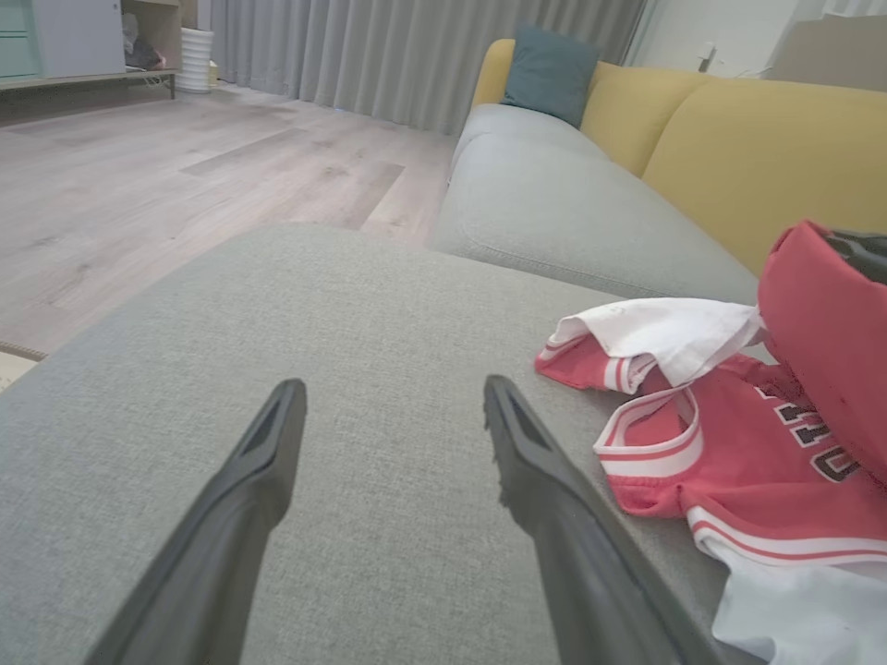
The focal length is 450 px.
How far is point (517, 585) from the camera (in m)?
0.20
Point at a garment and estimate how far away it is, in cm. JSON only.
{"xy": [768, 451], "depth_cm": 26.4}
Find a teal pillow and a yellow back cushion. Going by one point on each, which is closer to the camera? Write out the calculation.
Teal pillow: at (554, 61), depth ≈ 234.1 cm
Yellow back cushion: at (858, 160), depth ≈ 66.8 cm
Depths: 66.8 < 234.1
Closer to the camera: yellow back cushion
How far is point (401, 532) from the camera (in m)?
0.21
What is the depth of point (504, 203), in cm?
76.6
